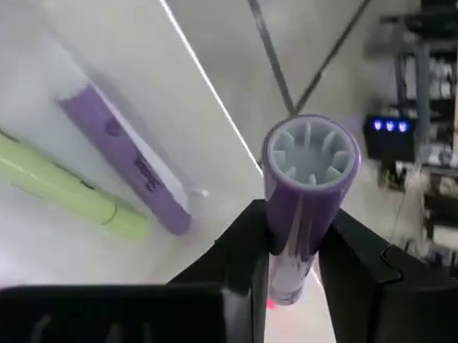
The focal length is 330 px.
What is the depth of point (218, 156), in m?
0.191
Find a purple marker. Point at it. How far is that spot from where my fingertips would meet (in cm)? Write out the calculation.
Where the fingertips would meet: at (296, 219), depth ≈ 11.0 cm
Purple marker: at (86, 110), depth ≈ 16.3 cm
Forward = object depth - fingertip depth = 16.3 - 11.0 = 5.3 cm
Right of the fingertips ≈ -9.9 cm
Down from the fingertips ≈ -4.4 cm
Distance = sqrt(forward^2 + right^2 + down^2) = sqrt(5.3^2 + (-9.9)^2 + (-4.4)^2) = 12.1 cm
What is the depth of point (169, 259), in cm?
23.4
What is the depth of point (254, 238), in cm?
7.7
